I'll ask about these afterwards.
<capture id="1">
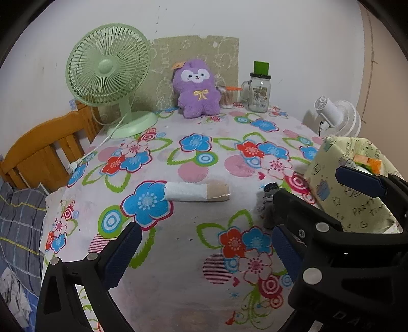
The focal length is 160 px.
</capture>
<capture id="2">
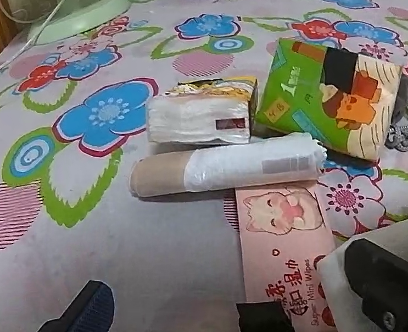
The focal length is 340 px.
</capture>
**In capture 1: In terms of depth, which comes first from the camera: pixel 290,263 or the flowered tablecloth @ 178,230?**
Pixel 290,263.

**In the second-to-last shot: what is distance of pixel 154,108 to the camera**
Depth: 534 mm.

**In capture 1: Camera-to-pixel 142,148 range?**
About 343 mm from the camera.

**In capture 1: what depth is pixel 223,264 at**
Depth: 160 mm.

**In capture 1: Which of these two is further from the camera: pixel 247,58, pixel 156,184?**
I'd go with pixel 247,58.

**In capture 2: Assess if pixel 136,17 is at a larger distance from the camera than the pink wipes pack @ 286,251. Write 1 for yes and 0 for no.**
1

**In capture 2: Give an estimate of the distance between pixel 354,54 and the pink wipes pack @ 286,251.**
approx 108 mm

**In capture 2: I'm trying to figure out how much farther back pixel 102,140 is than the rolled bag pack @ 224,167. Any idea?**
About 69 mm further away.

